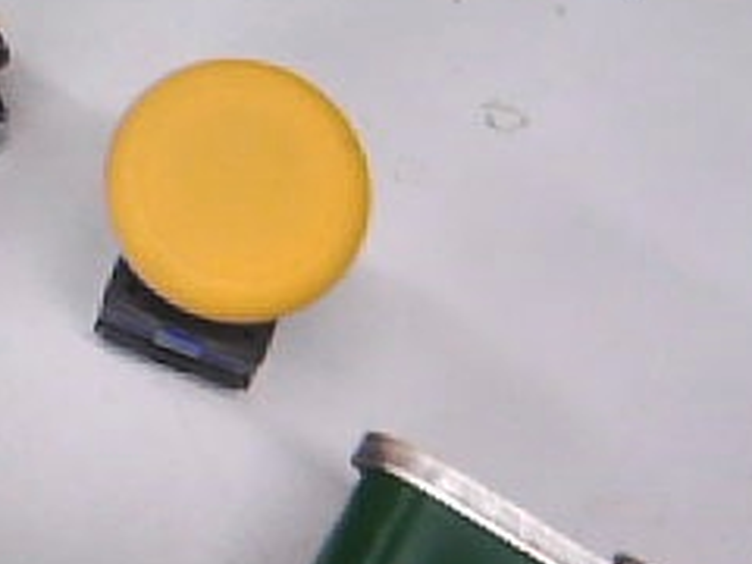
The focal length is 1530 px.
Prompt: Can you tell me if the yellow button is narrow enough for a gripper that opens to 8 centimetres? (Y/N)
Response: Y

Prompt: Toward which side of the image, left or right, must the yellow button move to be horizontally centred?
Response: right

